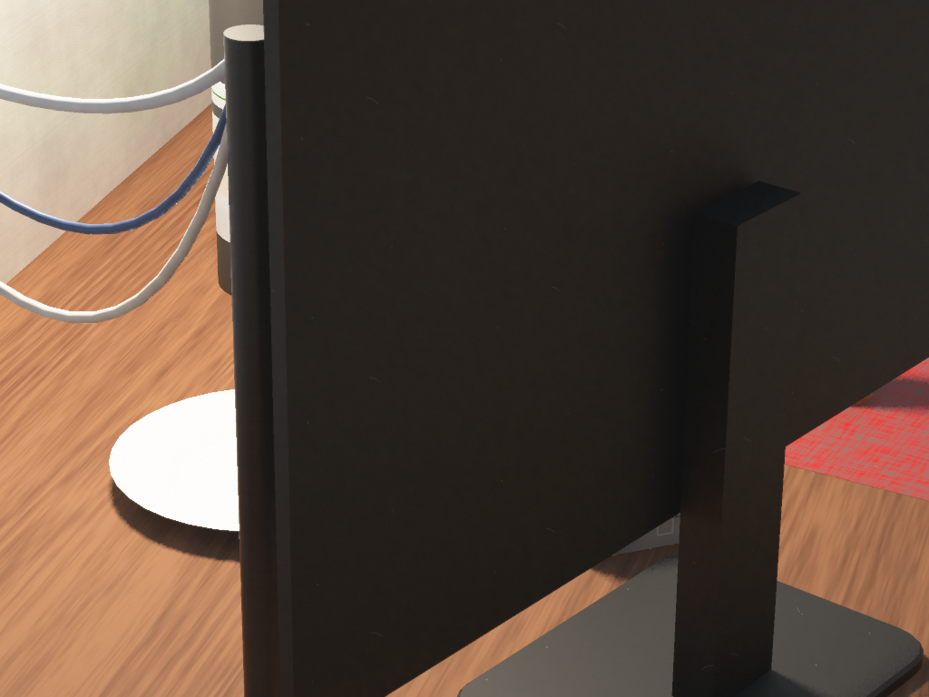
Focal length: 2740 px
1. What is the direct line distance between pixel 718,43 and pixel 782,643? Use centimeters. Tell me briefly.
Estimated: 36 cm.
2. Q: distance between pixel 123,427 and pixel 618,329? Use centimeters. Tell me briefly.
52 cm
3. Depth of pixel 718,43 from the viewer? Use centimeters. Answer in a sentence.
Its depth is about 128 cm.
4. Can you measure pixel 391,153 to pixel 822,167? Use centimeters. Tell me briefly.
Roughly 35 cm.
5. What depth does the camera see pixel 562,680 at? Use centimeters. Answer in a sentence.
It's about 143 cm away.
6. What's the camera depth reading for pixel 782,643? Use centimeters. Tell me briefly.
147 cm, roughly.
